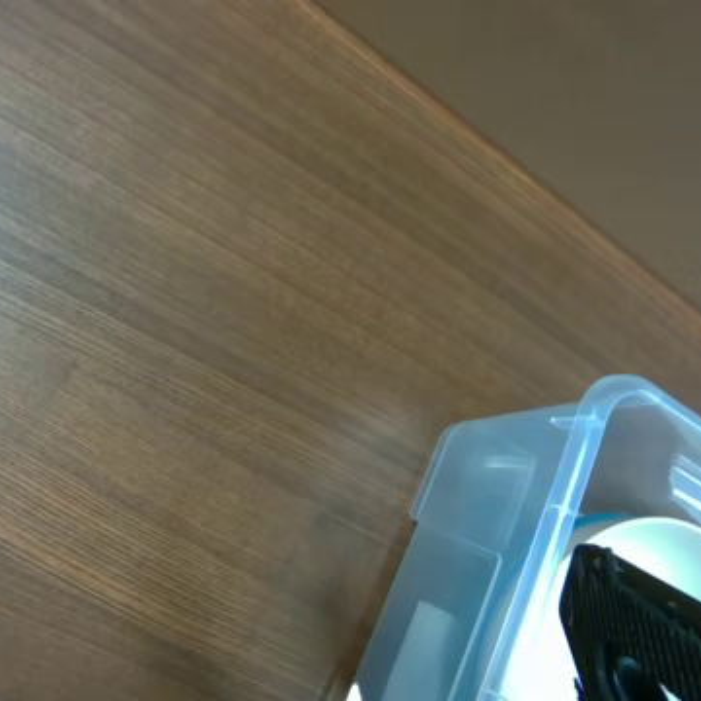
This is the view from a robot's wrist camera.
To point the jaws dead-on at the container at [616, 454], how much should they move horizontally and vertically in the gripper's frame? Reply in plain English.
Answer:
The in-plane displacement from the gripper axis to the container at [616, 454] amounts to 18.9 cm right and 12.5 cm down.
